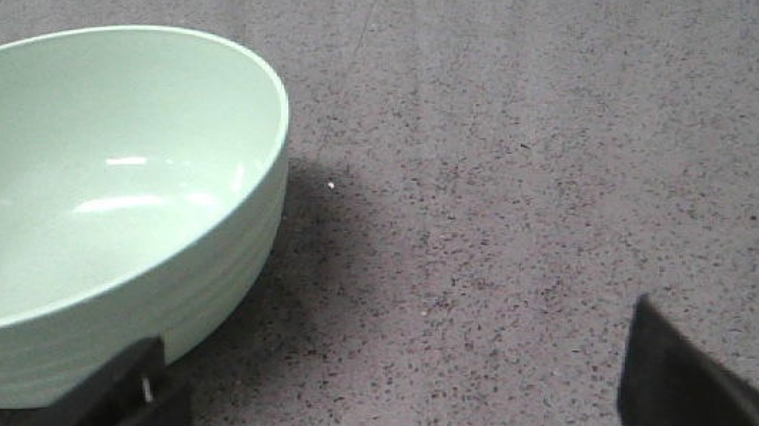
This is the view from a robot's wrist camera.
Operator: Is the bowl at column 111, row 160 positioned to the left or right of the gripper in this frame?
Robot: Left.
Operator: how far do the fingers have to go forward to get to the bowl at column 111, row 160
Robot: Approx. 0.26 metres.
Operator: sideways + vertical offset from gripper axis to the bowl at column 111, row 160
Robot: Left 0.15 metres, down 0.05 metres.
